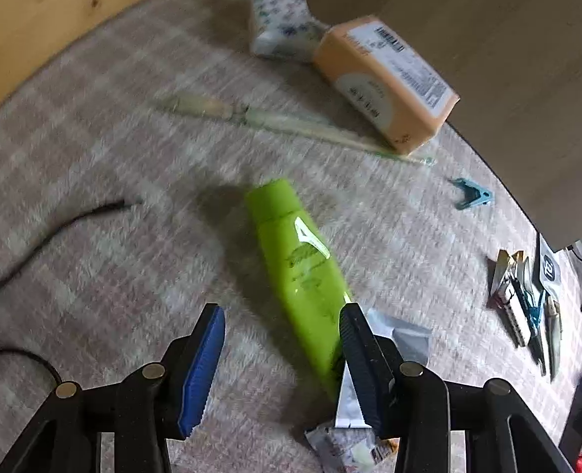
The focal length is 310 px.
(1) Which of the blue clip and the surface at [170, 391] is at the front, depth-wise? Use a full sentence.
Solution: Of the blue clip and the surface at [170, 391], the camera is closer to the surface at [170, 391].
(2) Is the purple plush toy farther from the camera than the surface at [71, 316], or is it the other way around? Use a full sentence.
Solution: This photo doesn't show any purple plush toy.
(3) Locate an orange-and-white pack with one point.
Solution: [387, 80]
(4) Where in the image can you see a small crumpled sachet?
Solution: [349, 452]
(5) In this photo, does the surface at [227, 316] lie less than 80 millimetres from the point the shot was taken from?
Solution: no
